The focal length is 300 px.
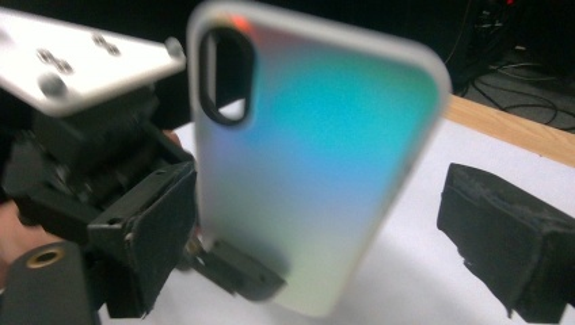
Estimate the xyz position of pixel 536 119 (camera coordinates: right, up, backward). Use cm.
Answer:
(113.4, 19.2, -133.0)

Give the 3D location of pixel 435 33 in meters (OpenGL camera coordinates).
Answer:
(0.672, 0.581, -1.319)

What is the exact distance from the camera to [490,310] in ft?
0.74

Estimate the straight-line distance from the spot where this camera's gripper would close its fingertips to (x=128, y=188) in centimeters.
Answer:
10.1

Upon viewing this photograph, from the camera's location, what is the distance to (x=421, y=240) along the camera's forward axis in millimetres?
277

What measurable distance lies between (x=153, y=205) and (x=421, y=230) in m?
0.27

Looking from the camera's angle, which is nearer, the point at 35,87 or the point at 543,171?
the point at 35,87

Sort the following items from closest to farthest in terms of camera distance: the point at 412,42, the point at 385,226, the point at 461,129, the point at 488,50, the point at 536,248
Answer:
the point at 536,248, the point at 385,226, the point at 461,129, the point at 412,42, the point at 488,50

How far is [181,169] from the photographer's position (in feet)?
0.28

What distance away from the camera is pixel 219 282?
148mm

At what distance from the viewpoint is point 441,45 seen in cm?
134.4

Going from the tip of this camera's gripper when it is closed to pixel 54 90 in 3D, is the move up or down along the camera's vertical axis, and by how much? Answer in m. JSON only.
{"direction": "up", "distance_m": 0.034}

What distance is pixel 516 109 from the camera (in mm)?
1405

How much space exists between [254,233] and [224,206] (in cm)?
2.0

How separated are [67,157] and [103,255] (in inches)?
3.86

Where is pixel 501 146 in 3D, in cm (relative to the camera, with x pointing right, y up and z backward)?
(25.9, 1.8, -35.4)

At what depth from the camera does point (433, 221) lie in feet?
0.95

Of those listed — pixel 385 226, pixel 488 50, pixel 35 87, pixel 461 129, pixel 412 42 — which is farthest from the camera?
pixel 488 50

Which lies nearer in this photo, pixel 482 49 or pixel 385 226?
pixel 385 226

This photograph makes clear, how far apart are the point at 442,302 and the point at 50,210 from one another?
10.54 inches

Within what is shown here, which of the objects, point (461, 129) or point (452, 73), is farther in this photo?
point (452, 73)

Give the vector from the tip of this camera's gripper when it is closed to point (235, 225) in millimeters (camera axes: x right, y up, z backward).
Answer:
(-34, -25, -33)

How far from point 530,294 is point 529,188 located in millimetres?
311

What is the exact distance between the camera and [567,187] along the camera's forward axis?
0.30 metres

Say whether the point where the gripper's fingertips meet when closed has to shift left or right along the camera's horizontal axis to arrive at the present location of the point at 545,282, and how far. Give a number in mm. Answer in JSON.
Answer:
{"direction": "right", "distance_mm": 47}

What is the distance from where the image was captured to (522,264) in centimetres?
6.5

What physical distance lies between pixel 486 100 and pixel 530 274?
174.8cm
